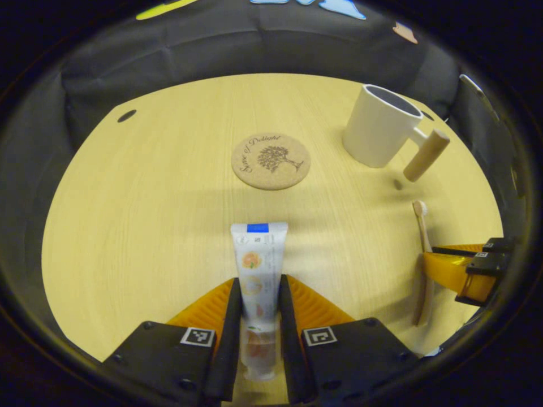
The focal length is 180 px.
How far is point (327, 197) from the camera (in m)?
0.20
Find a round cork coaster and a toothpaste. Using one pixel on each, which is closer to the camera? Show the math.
Round cork coaster: at (271, 157), depth ~ 21.9 cm
Toothpaste: at (258, 238), depth ~ 10.7 cm
Depths: 10.7 < 21.9
Closer: toothpaste
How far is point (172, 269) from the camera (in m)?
0.16
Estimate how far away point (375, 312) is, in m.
0.13
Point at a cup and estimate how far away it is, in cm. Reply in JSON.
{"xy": [384, 120], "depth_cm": 14.4}
